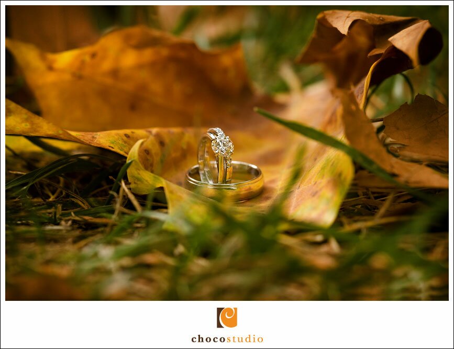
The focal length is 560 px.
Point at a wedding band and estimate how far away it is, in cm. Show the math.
Location: (233, 189)
Edge pixels: (186, 184), (262, 181)
Apparent size = √((262 − 186)² + (184 − 181)²) = 76 px
Physical size ≈ 2.3 cm
Depth = focal length × physical size ÷ apparent size = 560 × 2.3 ÷ 76 = 16.9 cm
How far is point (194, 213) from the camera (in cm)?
13.8
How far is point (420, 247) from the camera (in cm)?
13.3
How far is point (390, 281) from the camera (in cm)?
12.9
